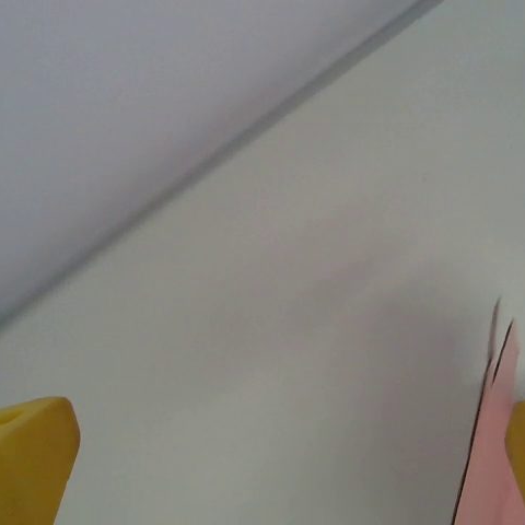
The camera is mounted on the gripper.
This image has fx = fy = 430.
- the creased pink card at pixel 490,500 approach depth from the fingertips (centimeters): 11.9
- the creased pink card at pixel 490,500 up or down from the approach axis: down
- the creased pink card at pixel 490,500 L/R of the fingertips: right
